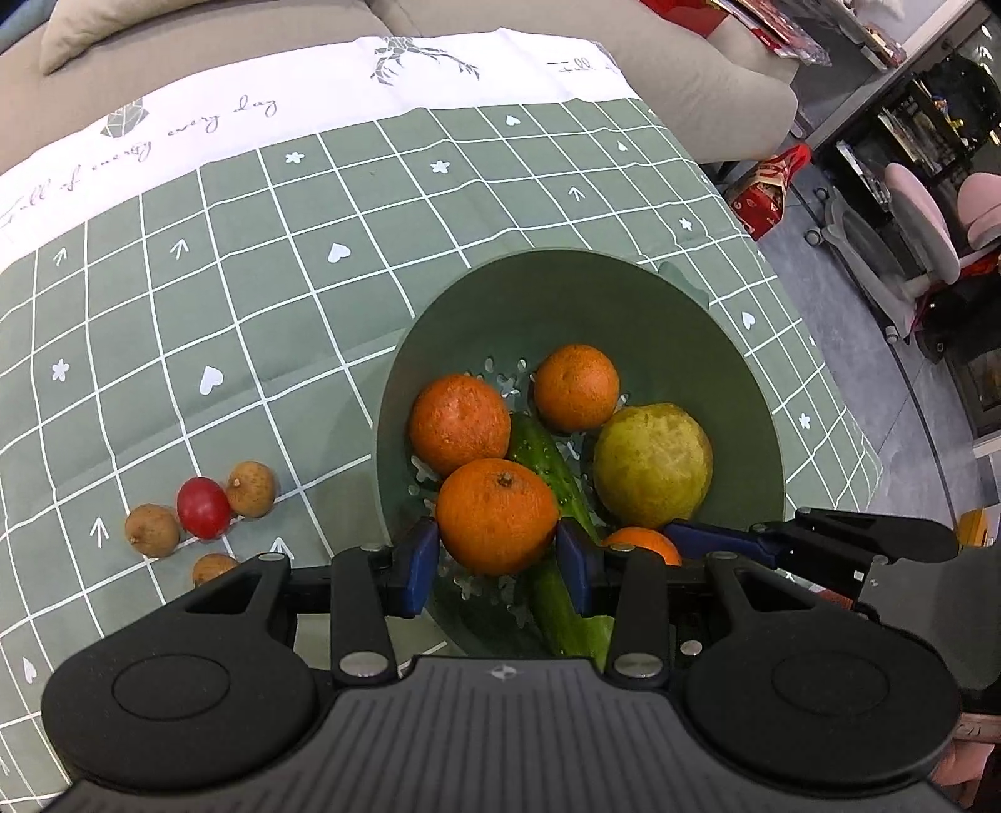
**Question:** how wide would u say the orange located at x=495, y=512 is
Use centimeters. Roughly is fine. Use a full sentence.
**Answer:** The width across the orange located at x=495, y=512 works out to 4 cm.

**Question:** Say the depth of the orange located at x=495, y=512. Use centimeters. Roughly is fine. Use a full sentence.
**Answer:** The distance from the camera to the orange located at x=495, y=512 is 14 cm.

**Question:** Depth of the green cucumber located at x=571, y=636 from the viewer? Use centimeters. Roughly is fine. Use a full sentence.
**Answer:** Along the camera's viewing axis, the green cucumber located at x=571, y=636 is 15 cm out.

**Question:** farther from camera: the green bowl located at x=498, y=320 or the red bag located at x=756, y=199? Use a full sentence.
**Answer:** Between the green bowl located at x=498, y=320 and the red bag located at x=756, y=199, the greater distance from the camera belongs to the red bag.

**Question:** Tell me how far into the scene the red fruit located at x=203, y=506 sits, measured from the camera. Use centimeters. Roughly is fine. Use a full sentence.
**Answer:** The camera sees the red fruit located at x=203, y=506 at a depth of 18 cm.

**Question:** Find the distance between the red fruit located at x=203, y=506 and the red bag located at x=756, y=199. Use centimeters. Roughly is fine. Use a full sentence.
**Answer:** The red fruit located at x=203, y=506 and the red bag located at x=756, y=199 are 127 cm apart.

